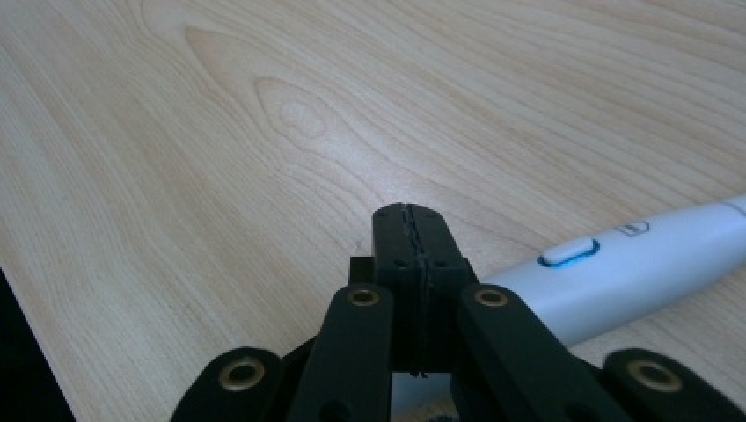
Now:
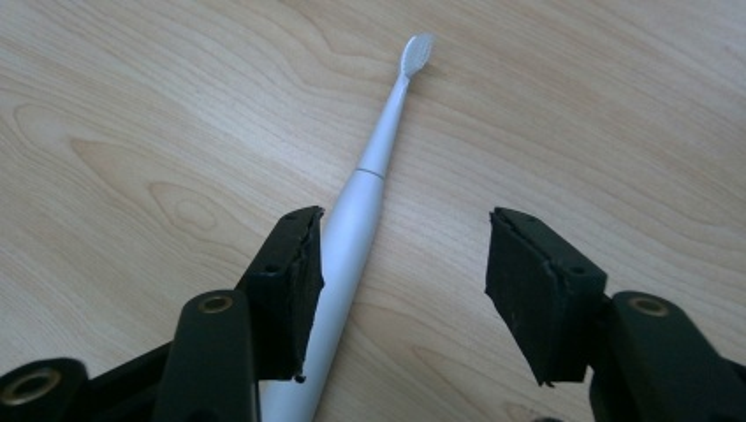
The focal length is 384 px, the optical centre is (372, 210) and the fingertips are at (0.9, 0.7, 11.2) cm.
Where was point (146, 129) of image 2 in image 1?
[266, 21]
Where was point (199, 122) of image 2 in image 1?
[328, 17]
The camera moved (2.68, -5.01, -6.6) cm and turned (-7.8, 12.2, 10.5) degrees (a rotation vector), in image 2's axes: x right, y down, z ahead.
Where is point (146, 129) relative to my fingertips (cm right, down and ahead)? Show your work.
Same point in image 1: (266, 21)
Lens distortion: small
Without the rotation = (266, 21) rotated by (7.8, -12.2, -10.5) degrees = (112, -37)
Shift in y = -37 - 129 = -166 px
Pixels from centre = -37 - 210 = -247 px
Depth = (focal length * move down - pixels from centre * move ahead) / shift = (384 * (-5.01) - (-247) * (-6.6)) / (-166) = (-1923.84 - 1630.2) / (-166) = -3554.04 / (-166) = 21.4 cm
Right of the camera = (x - centre x) * depth / focal length = (146 - 372) * 21.4 / 384 = -12.6 cm
Down from the camera = (y - centre y) * depth / focal length = (129 - 210) * 21.4 / 384 = -4.5 cm
Offset = (right, down, depth) - fingertips = (-12.6, -4.5, 21.4) - (0.9, 0.7, 11.2) = (-13.5, -5.2, 10.2) cm
Between the fingers? no
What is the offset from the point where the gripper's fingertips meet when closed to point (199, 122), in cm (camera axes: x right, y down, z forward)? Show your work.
Same point in image 1: (328, 17)
Lens distortion: small
Without the rotation = (328, 17) rotated by (7.8, -12.2, -10.5) degrees = (188, -47)
Shift in y = -47 - 122 = -169 px
Pixels from centre = -47 - 210 = -257 px
Depth = (focal length * move down - pixels from centre * move ahead) / shift = (384 * (-5.01) - (-257) * (-6.6)) / (-169) = (-1923.84 - 1696.2) / (-169) = -3620.04 / (-169) = 21.4 cm
Right of the camera = (x - centre x) * depth / focal length = (199 - 372) * 21.4 / 384 = -9.6 cm
Down from the camera = (y - centre y) * depth / focal length = (122 - 210) * 21.4 / 384 = -4.9 cm
Offset = (right, down, depth) - fingertips = (-9.6, -4.9, 21.4) - (0.9, 0.7, 11.2) = (-10.5, -5.6, 10.2) cm
Between the fingers? no
